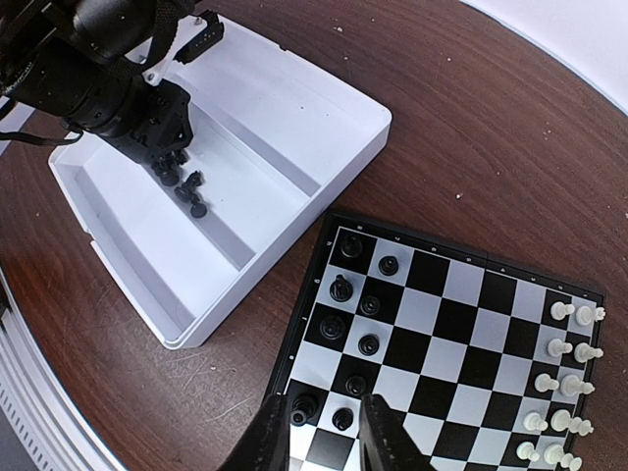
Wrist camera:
- real distance the spot at pixel (120, 332) to the spot at pixel (217, 117): 24.2 cm.
- the spot at pixel (217, 117) depth: 32.9 cm.
- the spot at pixel (275, 309) farther than the spot at pixel (66, 64) by: 13.7 cm.
- shallower of the spot at pixel (578, 117) and the spot at pixel (399, 340): The spot at pixel (399, 340).
- real distance the spot at pixel (578, 117) to the spot at pixel (399, 340): 34.7 cm.
- depth of the spot at pixel (120, 332): 27.5 cm.
- spatial distance the spot at pixel (66, 64) to the spot at pixel (275, 309): 23.7 cm.
